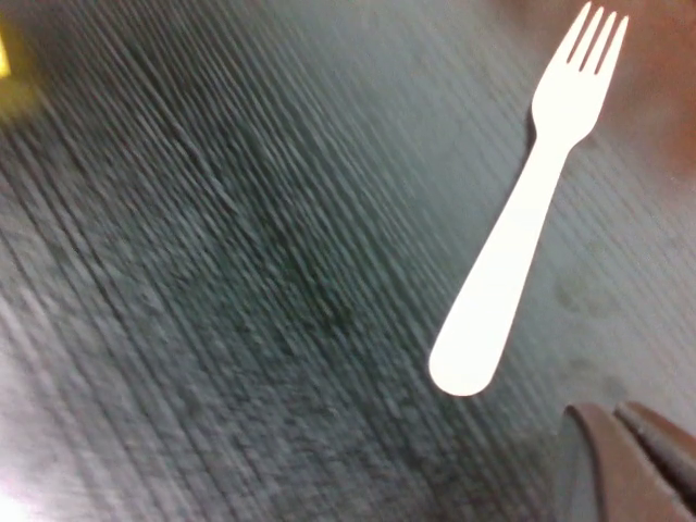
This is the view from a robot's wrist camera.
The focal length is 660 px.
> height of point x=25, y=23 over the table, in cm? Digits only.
0.0
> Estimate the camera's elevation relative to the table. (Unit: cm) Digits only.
24.6
